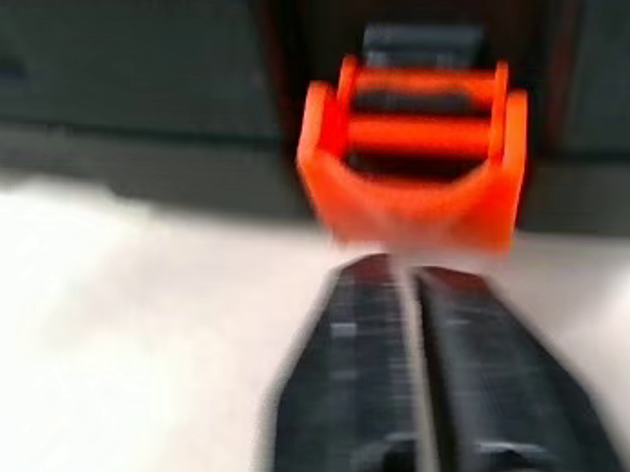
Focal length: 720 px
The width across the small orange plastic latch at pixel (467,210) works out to 0.03 m.
